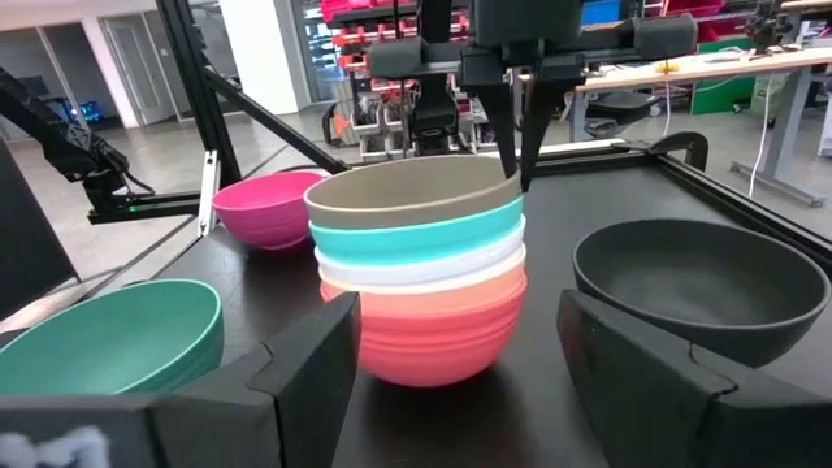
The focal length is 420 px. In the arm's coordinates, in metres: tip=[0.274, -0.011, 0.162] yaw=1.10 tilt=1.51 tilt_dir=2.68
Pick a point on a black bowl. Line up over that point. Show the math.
Black bowl: at (702, 289)
Where the gripper would land: below the picture
Error right in the picture ~ 0.203 m
Error up in the picture ~ 0.197 m
Picture right, in the arm's axes = (cos(yaw), sin(yaw)) = (cos(1.10), sin(1.10)) = (0.454, 0.891)
Picture up, in the arm's axes = (-sin(yaw), cos(yaw)) = (-0.891, 0.454)
Move = error right * picture right + error up * picture up = 0.203 * (0.454, 0.891) + 0.197 * (-0.891, 0.454) = (-0.083, 0.270) m
New position = tip + move = (0.274, -0.011) + (-0.083, 0.270) = (0.191, 0.259) m
Length of the move = sqrt((-0.083)**2 + 0.270**2) = 0.282 m
Already lined up (within 0.02 m)? 0.282 >= 0.02, so no
